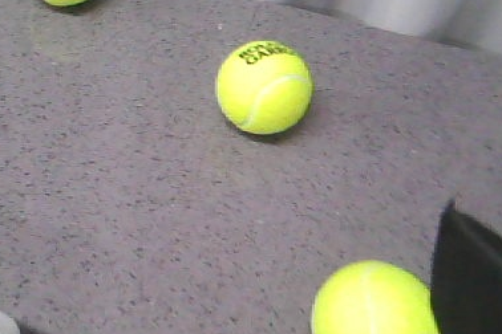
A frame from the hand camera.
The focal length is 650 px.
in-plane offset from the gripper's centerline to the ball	Right 8.5 cm; down 15.5 cm
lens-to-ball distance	32.7 cm
